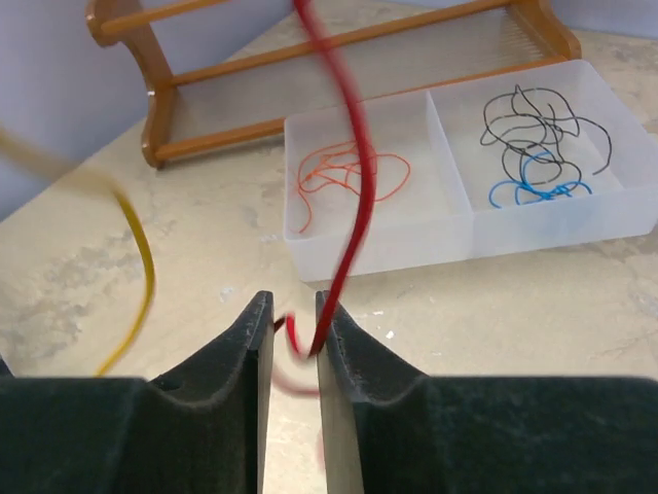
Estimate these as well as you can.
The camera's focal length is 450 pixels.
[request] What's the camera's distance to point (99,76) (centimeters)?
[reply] 60.2
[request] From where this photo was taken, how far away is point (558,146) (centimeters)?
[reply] 43.5
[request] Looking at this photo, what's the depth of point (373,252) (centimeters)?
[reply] 36.4
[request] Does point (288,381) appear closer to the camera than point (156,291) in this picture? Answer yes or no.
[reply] yes
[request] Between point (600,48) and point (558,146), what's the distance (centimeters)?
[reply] 19.1
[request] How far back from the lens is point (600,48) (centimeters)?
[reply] 53.4
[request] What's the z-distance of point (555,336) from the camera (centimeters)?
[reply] 32.7
